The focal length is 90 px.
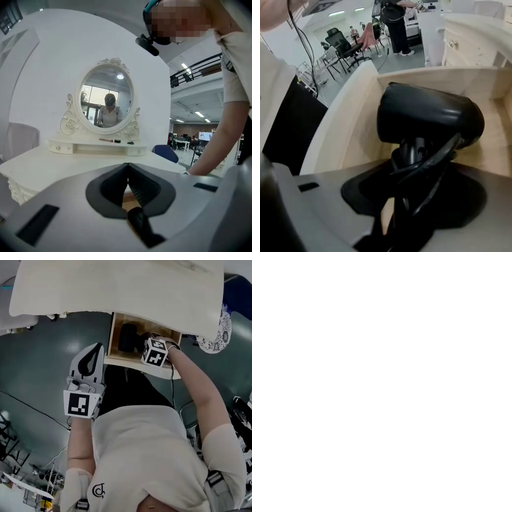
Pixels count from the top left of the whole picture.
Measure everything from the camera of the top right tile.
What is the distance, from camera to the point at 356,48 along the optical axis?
169.1 cm

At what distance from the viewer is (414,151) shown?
90mm

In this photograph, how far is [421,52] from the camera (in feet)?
4.545

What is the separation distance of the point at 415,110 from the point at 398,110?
0.65 inches

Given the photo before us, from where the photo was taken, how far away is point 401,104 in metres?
0.089

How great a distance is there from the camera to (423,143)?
89 millimetres

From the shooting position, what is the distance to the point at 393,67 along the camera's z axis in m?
1.434

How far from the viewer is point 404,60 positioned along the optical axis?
1.420m

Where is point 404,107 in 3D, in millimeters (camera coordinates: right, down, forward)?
(17, -17, 88)

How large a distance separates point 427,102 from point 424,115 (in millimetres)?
14

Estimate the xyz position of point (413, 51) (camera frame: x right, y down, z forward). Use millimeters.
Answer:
(465, -1453, 1435)

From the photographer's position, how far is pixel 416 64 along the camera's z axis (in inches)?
49.35

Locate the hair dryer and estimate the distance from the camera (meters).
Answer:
[429, 116], 0.080 meters

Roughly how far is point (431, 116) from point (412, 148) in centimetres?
3.8
